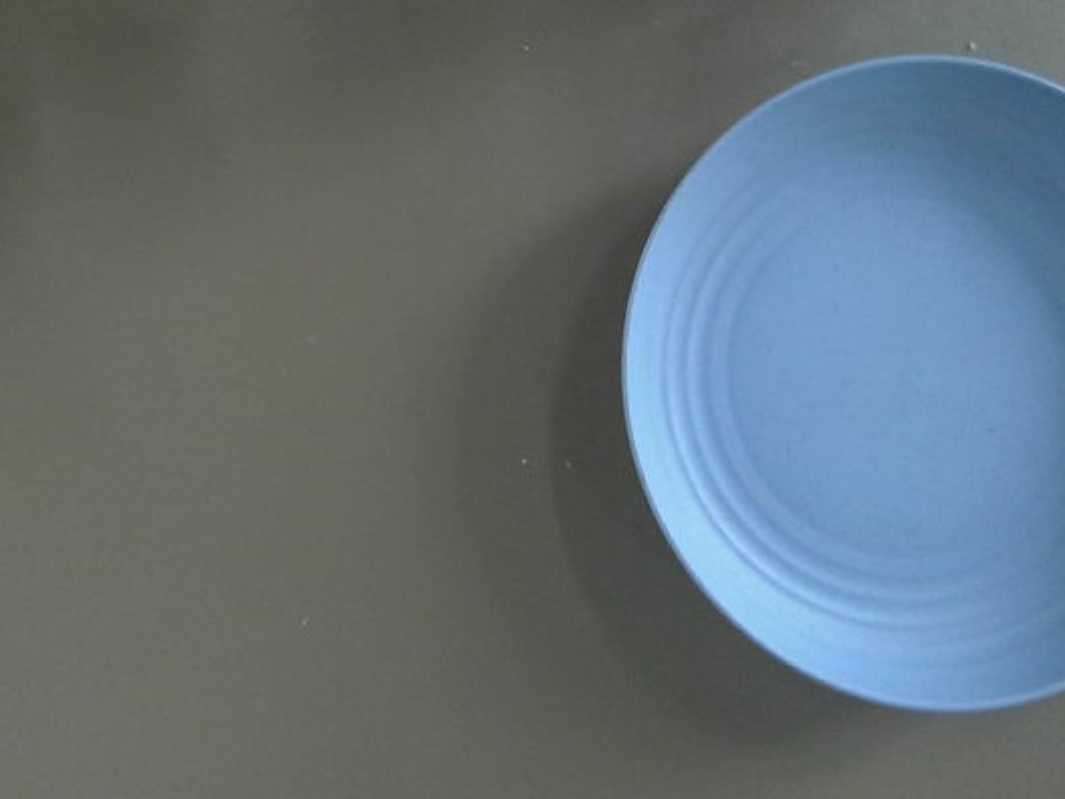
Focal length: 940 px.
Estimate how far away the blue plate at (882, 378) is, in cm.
31.4
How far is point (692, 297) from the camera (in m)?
0.329
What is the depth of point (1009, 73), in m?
0.319
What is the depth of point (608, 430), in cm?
33.0
